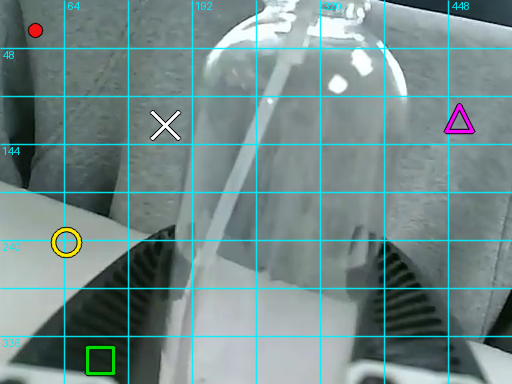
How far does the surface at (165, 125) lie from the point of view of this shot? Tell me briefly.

12.0 in or so.

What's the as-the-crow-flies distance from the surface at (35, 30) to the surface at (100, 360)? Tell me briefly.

I get 12.0 in.

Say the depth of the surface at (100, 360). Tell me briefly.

The camera is 3.4 in from the surface at (100, 360).

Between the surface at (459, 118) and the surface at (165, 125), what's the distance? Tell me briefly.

Estimated: 6.9 in.

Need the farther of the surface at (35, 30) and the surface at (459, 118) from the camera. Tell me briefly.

My answer is the surface at (35, 30).

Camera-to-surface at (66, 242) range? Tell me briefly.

About 12.8 in from the camera.

